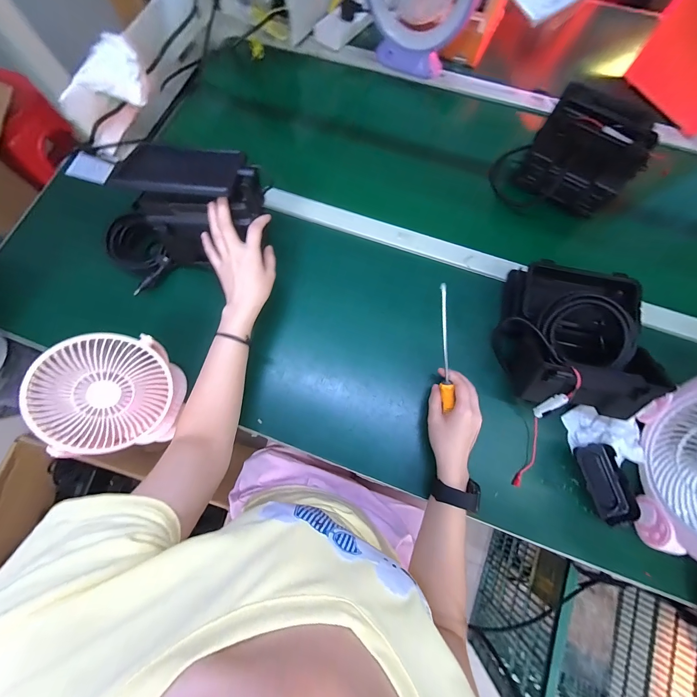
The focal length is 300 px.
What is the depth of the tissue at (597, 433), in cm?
47.2
